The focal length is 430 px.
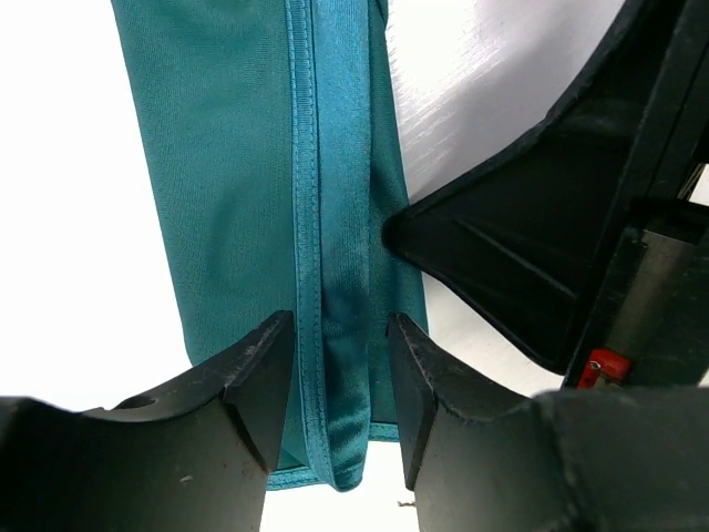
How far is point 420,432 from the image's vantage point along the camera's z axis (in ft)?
0.27

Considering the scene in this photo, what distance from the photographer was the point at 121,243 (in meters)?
0.17

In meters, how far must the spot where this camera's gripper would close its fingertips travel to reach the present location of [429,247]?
0.04

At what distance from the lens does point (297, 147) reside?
0.15 m

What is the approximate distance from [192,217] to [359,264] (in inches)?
2.47

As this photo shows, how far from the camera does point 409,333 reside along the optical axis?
0.12 m

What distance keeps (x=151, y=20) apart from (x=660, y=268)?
0.521ft

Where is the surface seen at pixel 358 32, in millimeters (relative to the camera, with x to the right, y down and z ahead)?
(0, -77, 138)

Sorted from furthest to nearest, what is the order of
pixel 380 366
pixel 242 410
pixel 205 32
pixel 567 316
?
pixel 380 366
pixel 205 32
pixel 567 316
pixel 242 410

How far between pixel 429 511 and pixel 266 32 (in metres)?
0.14

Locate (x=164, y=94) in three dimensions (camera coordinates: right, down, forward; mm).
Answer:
(-66, -60, 146)

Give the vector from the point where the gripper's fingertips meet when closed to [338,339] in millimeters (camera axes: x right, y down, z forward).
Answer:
(-1, 9, 16)

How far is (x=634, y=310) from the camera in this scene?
87mm

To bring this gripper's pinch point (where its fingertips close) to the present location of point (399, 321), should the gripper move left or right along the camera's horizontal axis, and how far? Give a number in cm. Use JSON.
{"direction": "right", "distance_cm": 1.8}

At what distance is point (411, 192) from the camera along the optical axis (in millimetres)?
169

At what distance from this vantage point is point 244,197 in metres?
0.15

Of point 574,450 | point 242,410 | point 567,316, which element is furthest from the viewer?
point 567,316

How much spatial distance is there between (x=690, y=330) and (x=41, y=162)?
20.4cm

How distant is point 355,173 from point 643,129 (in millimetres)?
88

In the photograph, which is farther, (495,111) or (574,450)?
(495,111)

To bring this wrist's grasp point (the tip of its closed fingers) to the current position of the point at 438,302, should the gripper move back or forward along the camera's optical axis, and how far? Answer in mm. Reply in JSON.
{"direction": "forward", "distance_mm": 35}

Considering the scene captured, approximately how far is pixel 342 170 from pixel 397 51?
47 millimetres

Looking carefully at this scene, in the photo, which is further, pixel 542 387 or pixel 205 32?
pixel 542 387

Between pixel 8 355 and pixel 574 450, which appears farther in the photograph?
pixel 8 355

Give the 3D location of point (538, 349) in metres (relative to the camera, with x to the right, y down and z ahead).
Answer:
(0.050, 0.021, 0.120)

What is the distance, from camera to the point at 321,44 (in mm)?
140

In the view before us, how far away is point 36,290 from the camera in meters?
0.18
